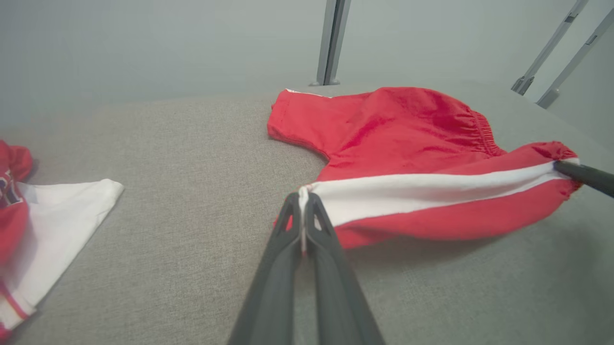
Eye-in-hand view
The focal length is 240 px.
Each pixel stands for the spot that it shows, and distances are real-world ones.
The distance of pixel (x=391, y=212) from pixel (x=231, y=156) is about 8.1 inches.
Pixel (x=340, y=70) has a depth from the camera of 29.6 inches.
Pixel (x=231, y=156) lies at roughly 11.1 inches from the camera.
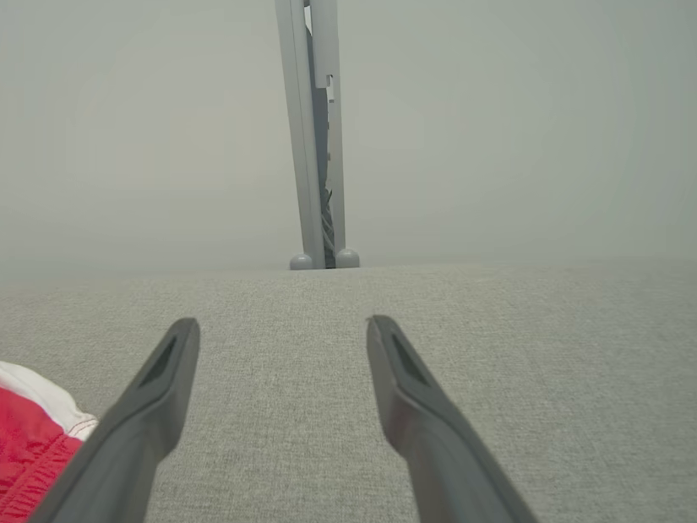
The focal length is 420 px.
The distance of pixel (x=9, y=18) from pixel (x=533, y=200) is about 30.8 inches.
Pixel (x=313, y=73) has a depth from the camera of 23.1 inches.
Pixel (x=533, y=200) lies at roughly 26.2 inches from the camera.
